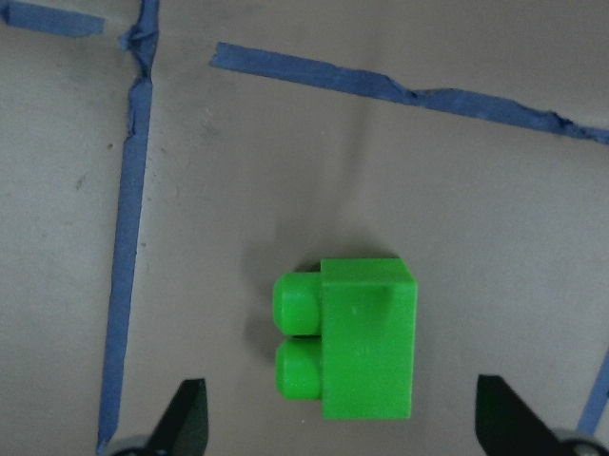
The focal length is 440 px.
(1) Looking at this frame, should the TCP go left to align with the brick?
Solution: No
